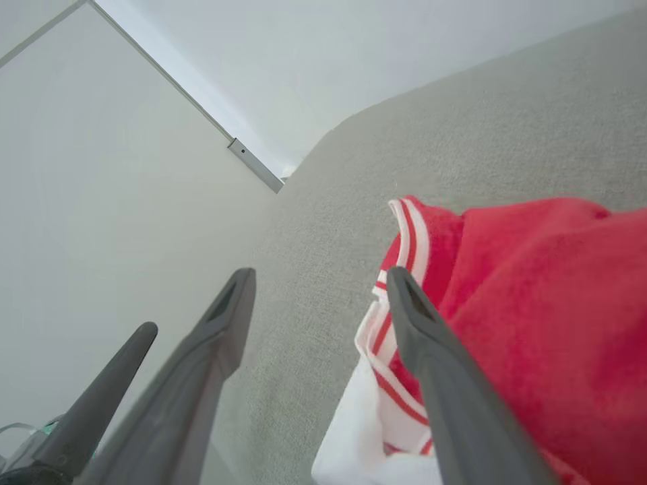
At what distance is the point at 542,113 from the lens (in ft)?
0.68

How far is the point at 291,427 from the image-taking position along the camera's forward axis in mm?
219

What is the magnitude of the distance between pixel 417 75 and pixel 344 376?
538 mm

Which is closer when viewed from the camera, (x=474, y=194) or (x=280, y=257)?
(x=474, y=194)

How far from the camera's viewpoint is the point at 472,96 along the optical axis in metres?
0.28

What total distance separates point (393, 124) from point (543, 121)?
0.656ft

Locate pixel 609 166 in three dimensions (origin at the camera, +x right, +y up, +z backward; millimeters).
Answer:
(134, 36, -151)

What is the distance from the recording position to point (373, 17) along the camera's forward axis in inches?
21.08

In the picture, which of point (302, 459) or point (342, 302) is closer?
point (302, 459)

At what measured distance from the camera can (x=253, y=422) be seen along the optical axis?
258 millimetres

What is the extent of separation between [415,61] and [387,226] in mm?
422

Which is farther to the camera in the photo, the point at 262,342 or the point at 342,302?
the point at 262,342

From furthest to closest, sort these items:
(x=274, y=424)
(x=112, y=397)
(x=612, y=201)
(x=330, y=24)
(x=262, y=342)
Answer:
(x=330, y=24) > (x=262, y=342) > (x=274, y=424) > (x=112, y=397) > (x=612, y=201)

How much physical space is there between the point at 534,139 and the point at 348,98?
0.55 meters

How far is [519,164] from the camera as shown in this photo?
193 mm

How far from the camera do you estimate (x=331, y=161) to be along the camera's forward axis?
18.50 inches

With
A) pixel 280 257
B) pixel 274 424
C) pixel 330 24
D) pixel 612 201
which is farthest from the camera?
pixel 330 24

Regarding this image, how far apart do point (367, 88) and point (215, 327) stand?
659 millimetres

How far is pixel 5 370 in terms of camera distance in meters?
0.63

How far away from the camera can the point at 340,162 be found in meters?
0.44

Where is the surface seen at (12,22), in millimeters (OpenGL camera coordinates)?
(-577, 409, -620)

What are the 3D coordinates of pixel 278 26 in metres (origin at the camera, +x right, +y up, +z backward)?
(-0.084, 0.398, -0.638)
